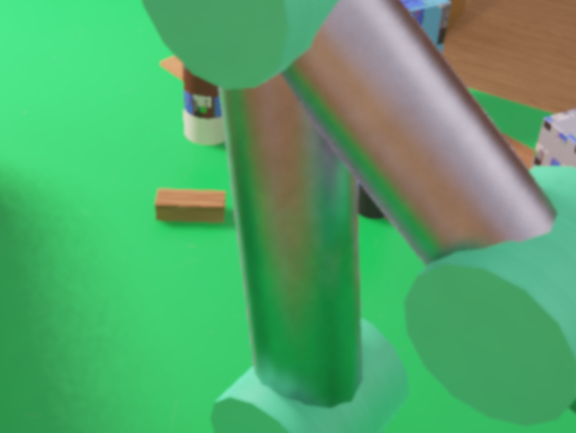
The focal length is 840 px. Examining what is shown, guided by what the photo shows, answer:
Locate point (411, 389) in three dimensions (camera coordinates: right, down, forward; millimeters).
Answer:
(117, 162, 802)

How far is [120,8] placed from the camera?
1348 mm

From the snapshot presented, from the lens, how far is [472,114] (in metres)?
0.451

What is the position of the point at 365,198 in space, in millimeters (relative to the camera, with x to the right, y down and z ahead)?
(89, -21, 965)

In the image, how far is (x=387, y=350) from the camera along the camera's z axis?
0.658 metres

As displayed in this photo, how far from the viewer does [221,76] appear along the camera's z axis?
17.74 inches

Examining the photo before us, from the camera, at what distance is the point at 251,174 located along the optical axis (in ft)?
1.657

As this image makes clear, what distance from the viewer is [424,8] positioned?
1049 millimetres

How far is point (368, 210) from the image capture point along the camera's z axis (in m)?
0.974

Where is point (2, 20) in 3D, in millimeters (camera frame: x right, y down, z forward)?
(-434, -298, 1299)

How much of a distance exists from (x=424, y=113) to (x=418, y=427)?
16.36 inches

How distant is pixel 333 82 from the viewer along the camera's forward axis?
438 millimetres

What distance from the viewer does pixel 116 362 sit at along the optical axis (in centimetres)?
81.5
